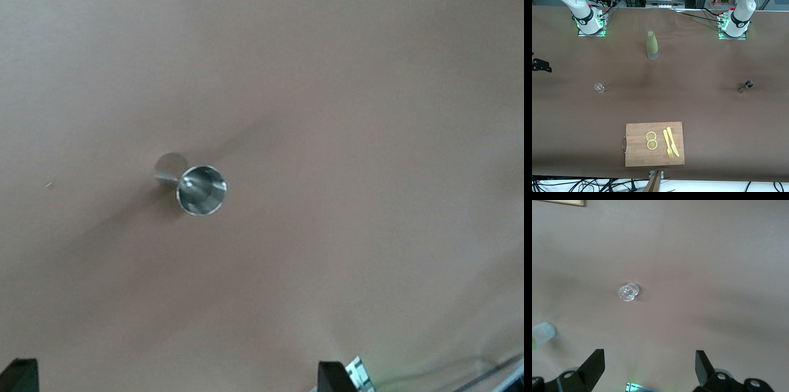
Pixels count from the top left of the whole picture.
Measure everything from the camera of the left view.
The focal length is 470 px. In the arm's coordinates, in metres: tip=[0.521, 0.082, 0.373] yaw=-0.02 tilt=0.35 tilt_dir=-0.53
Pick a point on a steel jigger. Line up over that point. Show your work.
Steel jigger: at (200, 189)
Spot straight below the gripper: (95, 164)
Error right in the image: about 0.094 m
Error up in the image: about -0.015 m
Image right, in the arm's axes = (cos(yaw), sin(yaw)) = (cos(-0.02), sin(-0.02)) = (1.000, -0.020)
Image up, in the arm's axes = (-sin(yaw), cos(yaw)) = (0.020, 1.000)
Move = error right * image right + error up * image up = 0.094 * (1.000, -0.020) + (-0.015) * (0.020, 1.000) = (0.094, -0.017) m
New position = tip + move = (0.521, 0.082) + (0.094, -0.017) = (0.615, 0.065) m
Length of the move = sqrt(0.094^2 + (-0.017)^2) = 0.096 m
Lined up before the move (within 0.02 m)? 0.096 >= 0.02, so no
